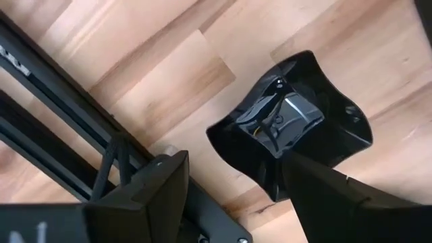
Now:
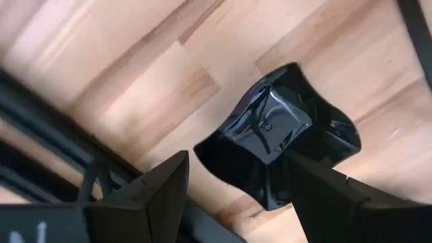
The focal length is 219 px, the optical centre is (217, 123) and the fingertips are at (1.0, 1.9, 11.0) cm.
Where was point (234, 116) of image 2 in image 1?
[246, 105]
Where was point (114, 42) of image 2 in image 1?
[139, 28]
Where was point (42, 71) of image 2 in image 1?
[71, 53]
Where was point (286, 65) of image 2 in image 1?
[300, 53]
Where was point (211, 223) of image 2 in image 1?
[219, 214]
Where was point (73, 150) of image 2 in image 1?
[94, 128]
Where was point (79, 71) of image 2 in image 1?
[105, 54]
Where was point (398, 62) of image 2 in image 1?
[414, 60]
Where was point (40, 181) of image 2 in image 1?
[63, 160]
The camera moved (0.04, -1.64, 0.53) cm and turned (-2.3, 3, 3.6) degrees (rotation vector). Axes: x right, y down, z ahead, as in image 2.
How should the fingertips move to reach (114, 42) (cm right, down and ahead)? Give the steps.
Match in image 1: (139, 28)
Lens distortion: small
With the camera's turn undone = (139, 28) rotated by (2.3, -3, -3.6) degrees = (118, 21)
Disparity in y = 21 - 42 = -21 px
Pixels from centre = 21 - 123 = -102 px
Depth = (focal length × move down - pixels from centre × move ahead) / disparity = (219 × (-1.64) - (-102) × 0.53) / (-21) = (-359.16 - (-54.06)) / (-21) = -305.1 / (-21) = 14.5 cm
Right of the camera = (x - centre x) × depth / focal length = (114 - 217) × 14.5 / 219 = -6.8 cm
Down from the camera = (y - centre y) × depth / focal length = (42 - 123) × 14.5 / 219 = -5.4 cm
From the fingertips = (right, down, depth) - fingertips = (-6.8, -5.4, 14.5) - (1.0, 1.9, 11.0) = (-7.8, -7.3, 3.5) cm
If I closed now, would that point be between the fingertips? no
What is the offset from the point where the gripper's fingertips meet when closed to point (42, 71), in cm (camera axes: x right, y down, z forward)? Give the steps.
Match in image 1: (71, 53)
Lens distortion: small
With the camera's turn undone = (71, 53) rotated by (2.3, -3, -3.6) degrees = (47, 50)
Disparity in y = 50 - 71 = -21 px
Pixels from centre = 50 - 123 = -73 px
Depth = (focal length × move down - pixels from centre × move ahead) / disparity = (219 × (-1.64) - (-73) × 0.53) / (-21) = (-359.16 - (-38.69)) / (-21) = -320.47 / (-21) = 15.3 cm
Right of the camera ≈ -12.4 cm
Down from the camera ≈ -3.6 cm
From the fingertips = (right, down, depth) - fingertips = (-12.4, -3.6, 15.3) - (1.0, 1.9, 11.0) = (-13.4, -5.5, 4.3) cm
If I closed now, would that point be between the fingertips? no
